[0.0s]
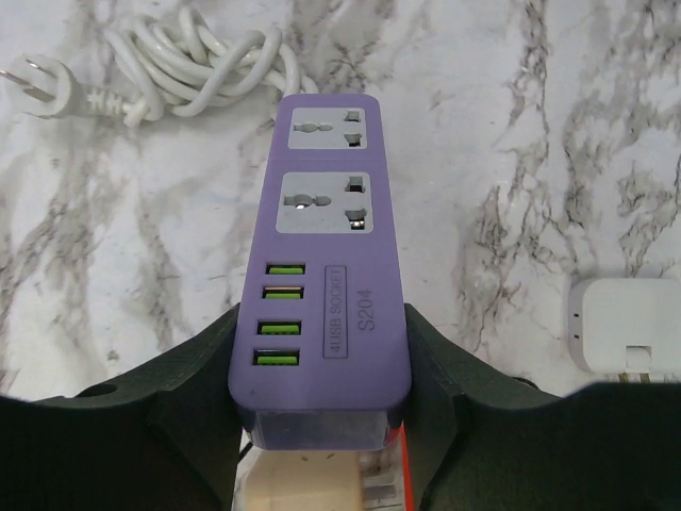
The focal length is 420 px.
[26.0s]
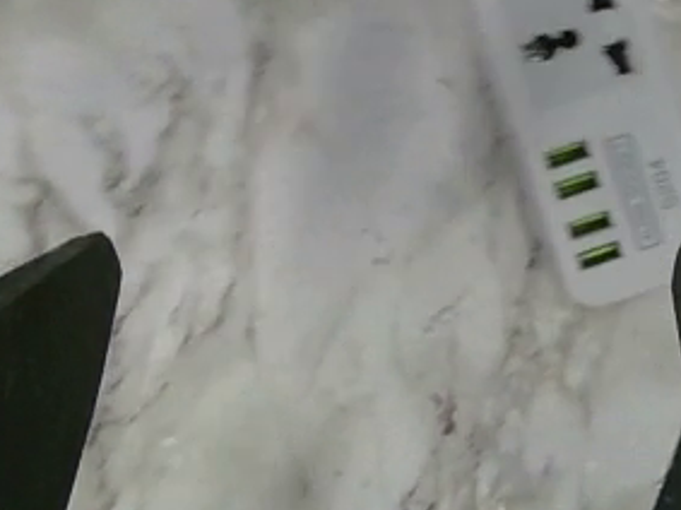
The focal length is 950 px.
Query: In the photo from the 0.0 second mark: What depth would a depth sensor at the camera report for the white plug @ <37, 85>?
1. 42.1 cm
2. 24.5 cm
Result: 2. 24.5 cm
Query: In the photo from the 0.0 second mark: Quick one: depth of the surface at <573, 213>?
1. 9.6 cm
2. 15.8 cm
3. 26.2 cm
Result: 3. 26.2 cm
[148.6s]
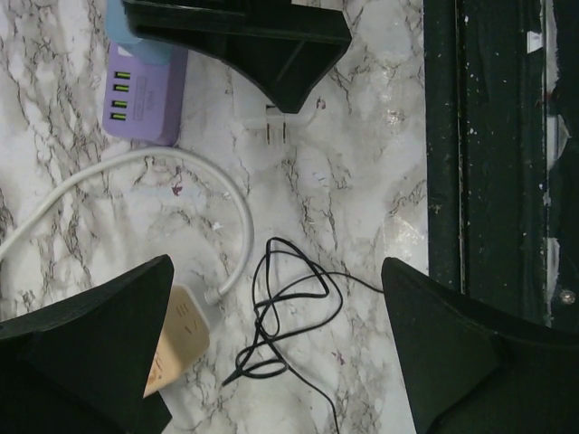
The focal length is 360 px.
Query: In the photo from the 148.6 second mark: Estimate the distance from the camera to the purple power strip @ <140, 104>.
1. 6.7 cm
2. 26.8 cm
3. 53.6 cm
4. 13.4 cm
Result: 2. 26.8 cm
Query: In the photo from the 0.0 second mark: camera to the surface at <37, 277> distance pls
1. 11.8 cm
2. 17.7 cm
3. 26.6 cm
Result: 3. 26.6 cm
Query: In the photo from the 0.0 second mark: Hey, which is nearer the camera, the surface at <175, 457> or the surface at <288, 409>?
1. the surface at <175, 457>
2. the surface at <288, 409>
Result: 1. the surface at <175, 457>
